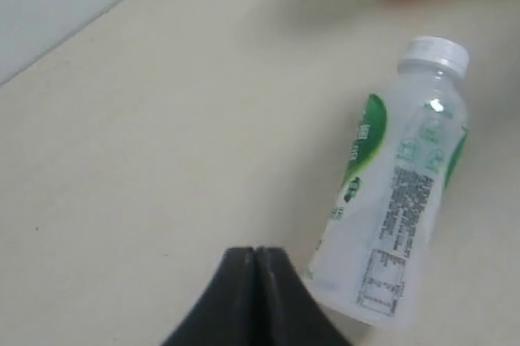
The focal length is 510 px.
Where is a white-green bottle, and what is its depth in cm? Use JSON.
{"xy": [398, 198], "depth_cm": 28.7}
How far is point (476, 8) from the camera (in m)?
0.364
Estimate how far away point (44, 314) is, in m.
0.404
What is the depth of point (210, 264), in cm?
37.4
